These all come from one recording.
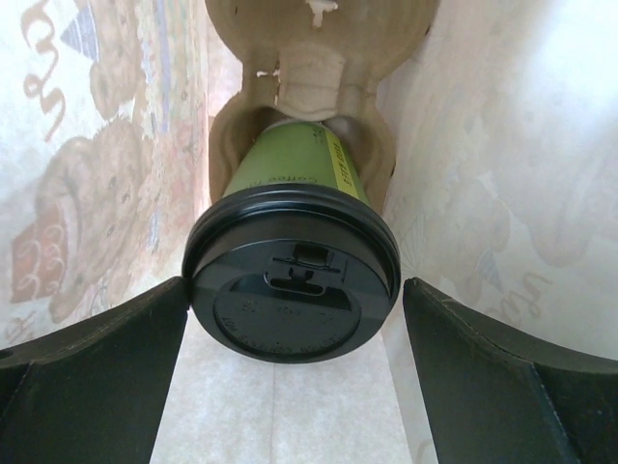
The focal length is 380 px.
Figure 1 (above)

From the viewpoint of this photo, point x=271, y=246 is 120 mm away.
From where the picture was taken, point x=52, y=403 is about 71 mm away.
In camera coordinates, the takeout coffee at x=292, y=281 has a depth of 132 mm.
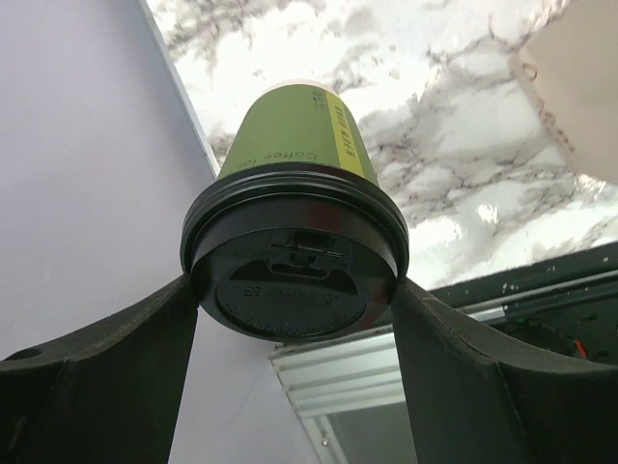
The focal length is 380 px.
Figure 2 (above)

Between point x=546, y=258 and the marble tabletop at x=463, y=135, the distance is 142 mm.
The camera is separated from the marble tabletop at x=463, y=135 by 351 mm.
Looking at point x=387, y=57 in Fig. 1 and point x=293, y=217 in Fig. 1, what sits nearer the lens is point x=293, y=217 in Fig. 1.
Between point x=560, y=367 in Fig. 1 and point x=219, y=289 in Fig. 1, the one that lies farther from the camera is point x=219, y=289 in Fig. 1.
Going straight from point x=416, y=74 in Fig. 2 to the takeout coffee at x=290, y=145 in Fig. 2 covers 257 mm.
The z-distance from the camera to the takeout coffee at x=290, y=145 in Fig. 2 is 145 mm.
